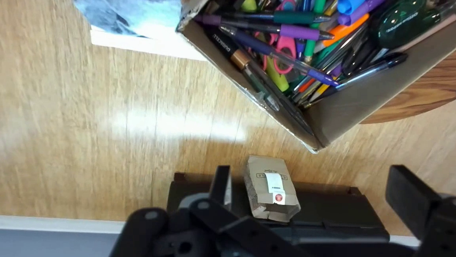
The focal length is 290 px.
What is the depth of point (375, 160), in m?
1.761
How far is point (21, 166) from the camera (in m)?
1.538
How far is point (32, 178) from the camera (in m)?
1.587
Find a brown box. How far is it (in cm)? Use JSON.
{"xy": [273, 200], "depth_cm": 141.8}
